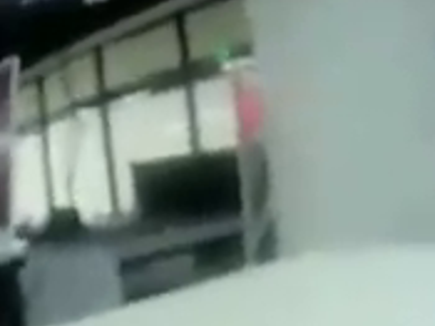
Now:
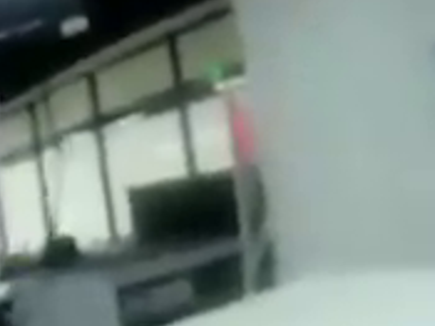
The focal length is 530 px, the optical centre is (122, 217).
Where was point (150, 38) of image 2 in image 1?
[158, 16]
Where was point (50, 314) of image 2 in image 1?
[55, 282]
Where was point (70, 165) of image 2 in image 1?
[74, 140]
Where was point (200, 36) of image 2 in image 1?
[207, 16]
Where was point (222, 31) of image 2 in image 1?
[230, 11]
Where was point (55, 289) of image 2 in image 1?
[59, 260]
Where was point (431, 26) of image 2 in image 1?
out of view
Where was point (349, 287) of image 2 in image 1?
[351, 261]
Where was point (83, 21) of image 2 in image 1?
out of view
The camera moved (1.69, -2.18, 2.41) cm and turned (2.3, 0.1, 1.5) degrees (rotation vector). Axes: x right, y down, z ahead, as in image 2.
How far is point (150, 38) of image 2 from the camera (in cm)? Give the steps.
In image 1: (158, 16)
Lens distortion: too large to triangulate
Depth by eye ≈ 414.5 cm
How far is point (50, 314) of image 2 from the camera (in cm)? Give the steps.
In image 1: (55, 282)
Lens distortion: small
With the camera's turn undone = (55, 282) rotated by (-2.3, -0.1, -1.5) degrees = (56, 305)
Disparity in y = 305 - 314 = -9 px, too small to triangulate
Depth by eye ≈ 255.6 cm
